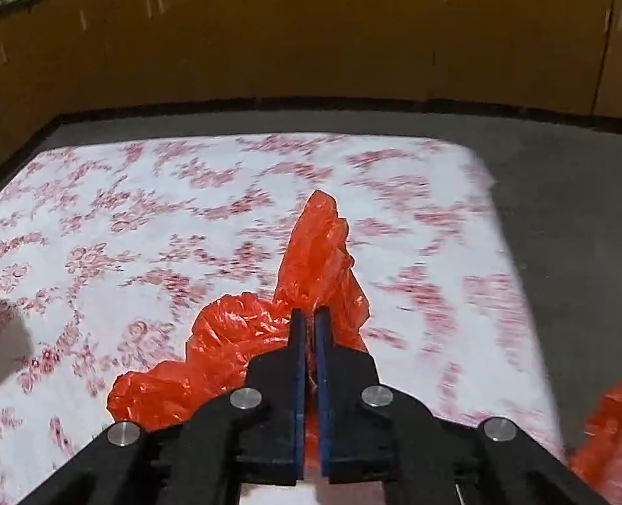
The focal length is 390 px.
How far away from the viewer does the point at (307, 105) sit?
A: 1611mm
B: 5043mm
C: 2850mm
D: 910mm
A: 1611mm
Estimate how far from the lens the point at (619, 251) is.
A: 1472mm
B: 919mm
B: 919mm
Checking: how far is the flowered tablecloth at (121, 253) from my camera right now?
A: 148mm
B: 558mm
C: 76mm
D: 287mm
D: 287mm
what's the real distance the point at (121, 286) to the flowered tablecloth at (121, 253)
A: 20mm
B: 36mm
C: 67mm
B: 36mm
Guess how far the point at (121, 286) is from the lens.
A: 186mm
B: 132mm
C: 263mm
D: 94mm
C: 263mm
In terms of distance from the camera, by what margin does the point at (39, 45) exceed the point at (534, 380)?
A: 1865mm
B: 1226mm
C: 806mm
B: 1226mm
